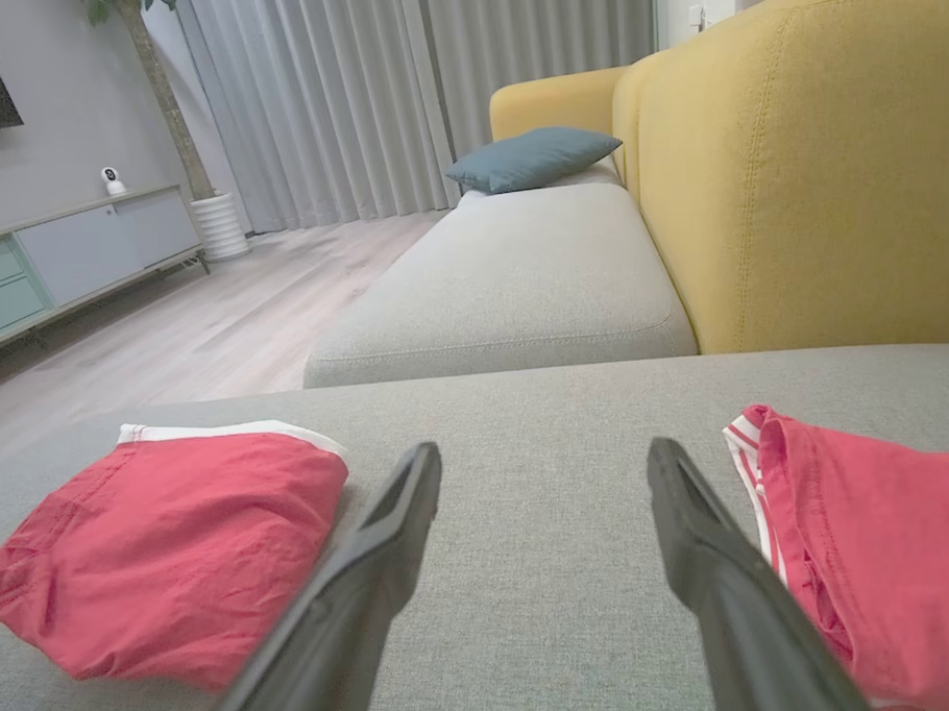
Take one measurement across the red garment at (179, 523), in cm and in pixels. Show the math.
Real span ~ 15.6 cm
Edges: (68, 672), (254, 424)
Span in the image = sqrt((254 - 68)**2 + (672 - 424)**2) = 310 px
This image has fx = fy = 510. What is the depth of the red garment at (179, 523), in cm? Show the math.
Distance = focal length * real span / span in the image = 510 * 15.6 / 310 = 25.7 cm
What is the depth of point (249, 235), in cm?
389.2
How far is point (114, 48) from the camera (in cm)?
268.2
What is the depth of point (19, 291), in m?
1.917
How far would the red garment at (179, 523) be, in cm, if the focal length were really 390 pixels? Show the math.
Distance = focal length * real span / span in the image = 390 * 15.6 / 310 = 19.6 cm
